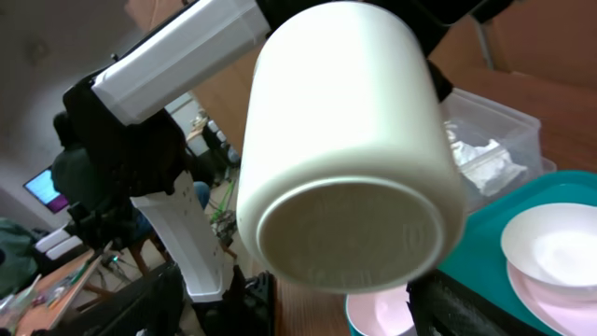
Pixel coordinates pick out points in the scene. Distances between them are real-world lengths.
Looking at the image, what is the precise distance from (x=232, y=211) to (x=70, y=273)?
1421mm

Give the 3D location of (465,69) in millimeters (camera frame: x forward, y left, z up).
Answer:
(915, -518, 296)

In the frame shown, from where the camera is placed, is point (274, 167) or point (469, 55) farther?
point (469, 55)

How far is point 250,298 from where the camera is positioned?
23.68 inches

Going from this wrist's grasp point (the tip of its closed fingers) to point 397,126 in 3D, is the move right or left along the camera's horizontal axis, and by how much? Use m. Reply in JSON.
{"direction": "right", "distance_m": 0.022}

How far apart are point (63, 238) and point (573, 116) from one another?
7.768 ft

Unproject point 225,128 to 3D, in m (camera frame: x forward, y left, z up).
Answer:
(0.949, 0.221, 0.120)

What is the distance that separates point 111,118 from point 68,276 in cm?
190.2

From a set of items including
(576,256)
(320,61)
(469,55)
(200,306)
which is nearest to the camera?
(320,61)

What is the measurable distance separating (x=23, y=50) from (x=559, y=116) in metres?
4.27

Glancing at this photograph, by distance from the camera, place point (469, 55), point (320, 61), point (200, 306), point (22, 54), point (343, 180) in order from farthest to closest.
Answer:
point (22, 54)
point (469, 55)
point (200, 306)
point (320, 61)
point (343, 180)

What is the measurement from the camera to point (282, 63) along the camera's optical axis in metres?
0.09

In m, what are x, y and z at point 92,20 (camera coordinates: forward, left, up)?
(3.100, 2.102, 1.517)

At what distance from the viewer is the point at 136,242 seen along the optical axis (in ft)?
5.78

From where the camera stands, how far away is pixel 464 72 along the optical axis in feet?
2.99

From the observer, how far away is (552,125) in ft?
1.83

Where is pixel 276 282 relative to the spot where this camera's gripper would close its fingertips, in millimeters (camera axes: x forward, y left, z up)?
(541, 40, -208)

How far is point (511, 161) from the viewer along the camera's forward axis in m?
0.49

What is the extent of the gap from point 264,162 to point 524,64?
0.88 m

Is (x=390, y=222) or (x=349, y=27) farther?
(x=349, y=27)

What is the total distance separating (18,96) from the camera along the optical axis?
3186 mm

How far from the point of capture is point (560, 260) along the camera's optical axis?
371 millimetres

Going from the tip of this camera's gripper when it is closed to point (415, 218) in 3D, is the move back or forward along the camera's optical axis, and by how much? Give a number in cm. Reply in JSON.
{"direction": "back", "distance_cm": 2.9}

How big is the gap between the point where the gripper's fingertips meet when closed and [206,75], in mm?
235

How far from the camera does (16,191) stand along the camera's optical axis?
11.209 ft

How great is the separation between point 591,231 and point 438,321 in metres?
0.45

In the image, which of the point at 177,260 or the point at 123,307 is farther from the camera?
the point at 177,260
